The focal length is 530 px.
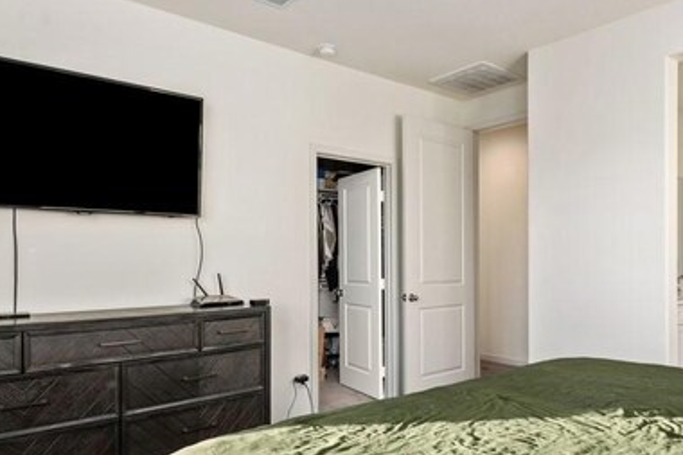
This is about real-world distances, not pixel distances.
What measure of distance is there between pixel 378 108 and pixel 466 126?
95cm

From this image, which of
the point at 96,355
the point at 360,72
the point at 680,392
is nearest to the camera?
the point at 680,392

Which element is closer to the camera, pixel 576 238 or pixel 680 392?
pixel 680 392

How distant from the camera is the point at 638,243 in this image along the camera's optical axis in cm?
297

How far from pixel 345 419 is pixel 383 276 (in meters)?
2.89

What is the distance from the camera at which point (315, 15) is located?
324 cm

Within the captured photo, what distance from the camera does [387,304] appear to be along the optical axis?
426 centimetres

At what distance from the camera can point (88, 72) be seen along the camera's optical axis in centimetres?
304

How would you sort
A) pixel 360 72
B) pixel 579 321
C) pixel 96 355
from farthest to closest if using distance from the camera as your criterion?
1. pixel 360 72
2. pixel 579 321
3. pixel 96 355

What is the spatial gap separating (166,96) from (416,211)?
203cm

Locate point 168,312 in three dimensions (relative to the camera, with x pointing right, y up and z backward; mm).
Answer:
(-869, -435, -2772)

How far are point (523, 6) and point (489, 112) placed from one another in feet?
5.25

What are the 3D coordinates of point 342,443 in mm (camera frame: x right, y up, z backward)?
(6, -504, -1211)

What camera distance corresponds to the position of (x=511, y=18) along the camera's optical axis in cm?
317

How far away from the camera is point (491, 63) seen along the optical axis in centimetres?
388

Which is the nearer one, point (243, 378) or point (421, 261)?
point (243, 378)

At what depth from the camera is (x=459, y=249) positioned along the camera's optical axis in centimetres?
452

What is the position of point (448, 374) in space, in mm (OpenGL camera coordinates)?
(917, -1252, -4341)

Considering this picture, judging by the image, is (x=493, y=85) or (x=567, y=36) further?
(x=493, y=85)

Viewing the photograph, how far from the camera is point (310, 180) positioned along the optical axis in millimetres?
3817

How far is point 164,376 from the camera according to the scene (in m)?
2.64

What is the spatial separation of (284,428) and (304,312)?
2413 mm

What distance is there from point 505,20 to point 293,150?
1.62 m
